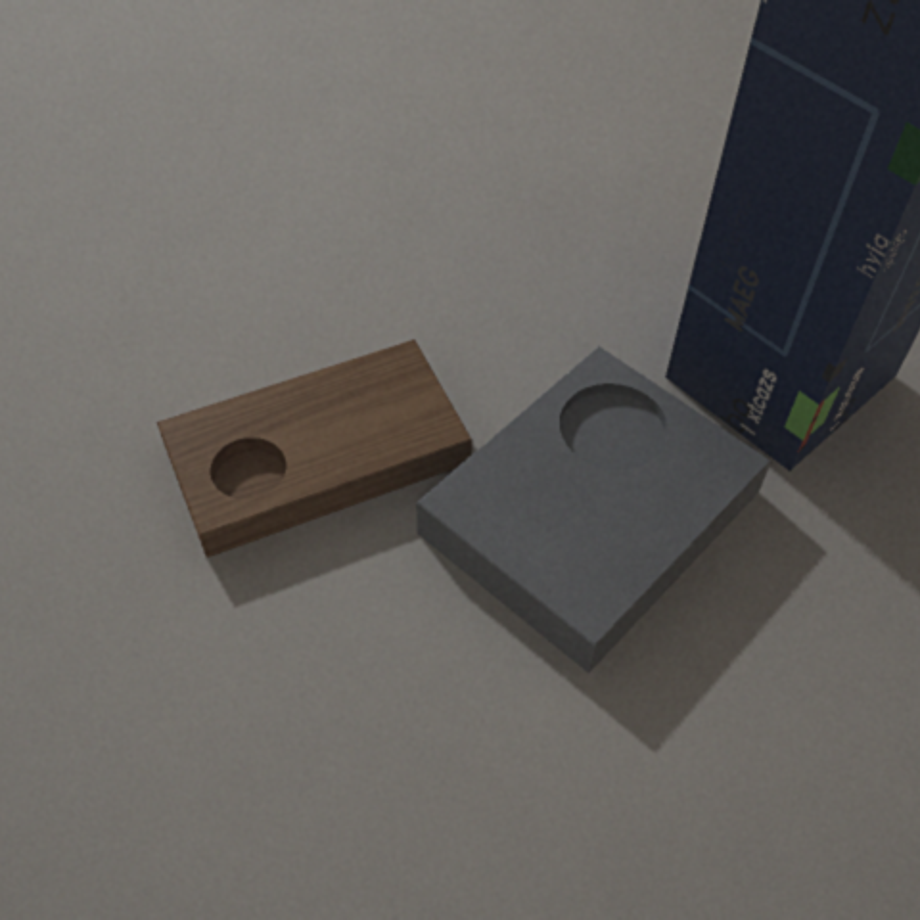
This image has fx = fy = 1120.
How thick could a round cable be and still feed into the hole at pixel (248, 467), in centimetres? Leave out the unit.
2.3

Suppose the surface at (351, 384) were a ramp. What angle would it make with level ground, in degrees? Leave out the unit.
0

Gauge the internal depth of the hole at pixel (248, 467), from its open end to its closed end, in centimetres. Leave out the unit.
0.7

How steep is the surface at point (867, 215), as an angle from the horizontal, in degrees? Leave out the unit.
90

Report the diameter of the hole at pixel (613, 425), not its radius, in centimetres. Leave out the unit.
3.5

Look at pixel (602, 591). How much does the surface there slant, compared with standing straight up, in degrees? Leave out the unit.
90

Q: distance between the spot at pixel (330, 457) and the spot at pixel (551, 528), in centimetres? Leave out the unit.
7.3

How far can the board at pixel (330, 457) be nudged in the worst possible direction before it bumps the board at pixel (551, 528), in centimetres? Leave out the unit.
0.6

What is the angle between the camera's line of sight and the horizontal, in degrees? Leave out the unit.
54

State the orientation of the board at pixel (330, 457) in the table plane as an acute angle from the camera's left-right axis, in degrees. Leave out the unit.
24

